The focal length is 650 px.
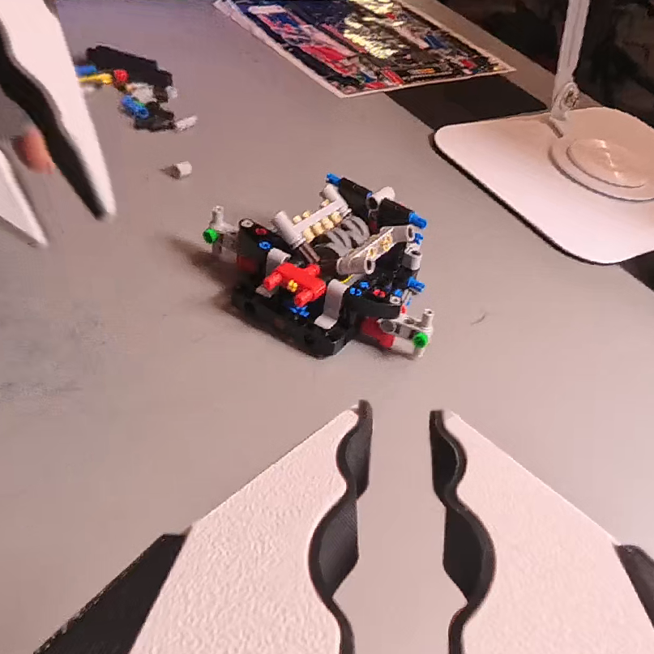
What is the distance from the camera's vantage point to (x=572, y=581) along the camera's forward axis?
0.08 metres

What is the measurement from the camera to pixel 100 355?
11.25 inches

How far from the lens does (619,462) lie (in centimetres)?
27.4

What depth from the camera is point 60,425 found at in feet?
0.83

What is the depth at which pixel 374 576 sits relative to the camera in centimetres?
21.7

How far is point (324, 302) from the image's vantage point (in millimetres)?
309

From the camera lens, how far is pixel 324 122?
0.49 m

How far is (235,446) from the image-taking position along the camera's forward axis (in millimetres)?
257
